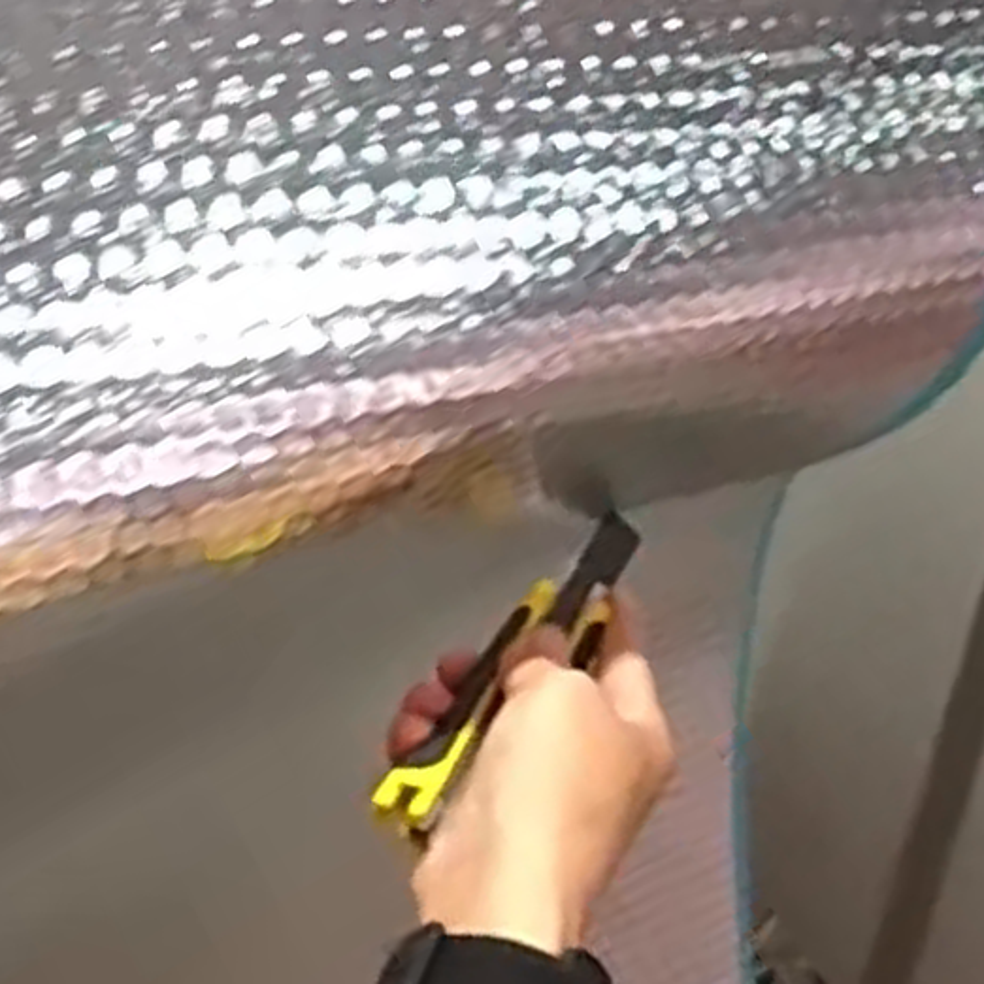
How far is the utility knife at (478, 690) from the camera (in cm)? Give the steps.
Opposite edges: (637, 529), (401, 828)
True span across the line of sight ~ 12.9 cm
Span in pixels = sqrt((637 - 401)**2 + (828 - 529)**2) = 381 px
Focal length ~ 1390 px
Distance = focal length * true span / span in pixels = 1390 * 12.9 / 381 = 47.1 cm
